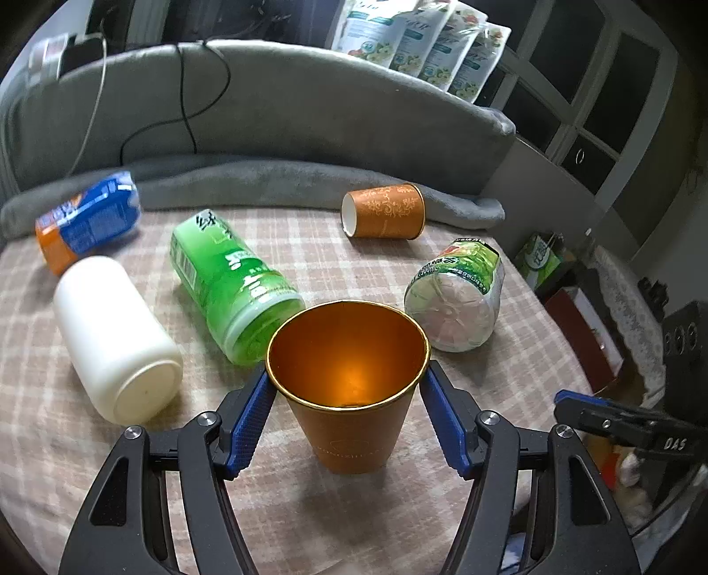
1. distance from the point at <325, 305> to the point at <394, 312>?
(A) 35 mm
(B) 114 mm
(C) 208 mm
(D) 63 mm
A
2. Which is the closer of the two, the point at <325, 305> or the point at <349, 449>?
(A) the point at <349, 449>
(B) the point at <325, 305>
A
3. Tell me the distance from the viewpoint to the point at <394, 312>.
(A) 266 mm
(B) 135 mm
B
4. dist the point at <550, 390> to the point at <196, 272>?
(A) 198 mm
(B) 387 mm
B
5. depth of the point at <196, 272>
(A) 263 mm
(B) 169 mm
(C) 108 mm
B
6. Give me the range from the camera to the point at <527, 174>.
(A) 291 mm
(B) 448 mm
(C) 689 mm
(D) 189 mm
B
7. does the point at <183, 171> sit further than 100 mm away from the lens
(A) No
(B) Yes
B
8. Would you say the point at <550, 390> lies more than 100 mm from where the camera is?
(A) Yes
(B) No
A
